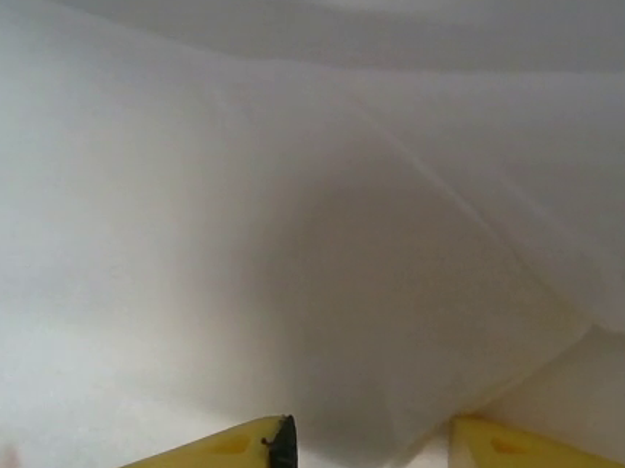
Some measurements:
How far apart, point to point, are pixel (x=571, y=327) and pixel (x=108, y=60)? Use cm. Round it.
9 cm
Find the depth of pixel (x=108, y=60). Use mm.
103 mm
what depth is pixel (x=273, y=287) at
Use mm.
102 mm
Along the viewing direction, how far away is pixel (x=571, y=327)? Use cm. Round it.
8 cm
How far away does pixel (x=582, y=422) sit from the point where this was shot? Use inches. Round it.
3 in
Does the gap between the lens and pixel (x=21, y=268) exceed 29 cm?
no
